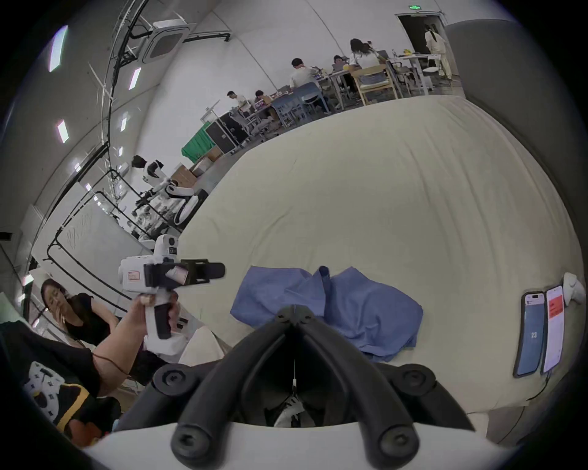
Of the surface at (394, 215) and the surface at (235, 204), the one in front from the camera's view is the surface at (394, 215).
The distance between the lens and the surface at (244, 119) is 3.304 m.
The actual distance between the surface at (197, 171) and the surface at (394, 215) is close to 8.072 m.
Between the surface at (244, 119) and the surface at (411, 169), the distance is 4.070 m.
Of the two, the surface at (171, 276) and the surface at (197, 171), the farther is the surface at (197, 171).
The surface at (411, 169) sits 0.409 m from the camera.
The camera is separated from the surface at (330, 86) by 2.534 m.
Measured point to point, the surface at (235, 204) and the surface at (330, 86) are 3.365 m apart.
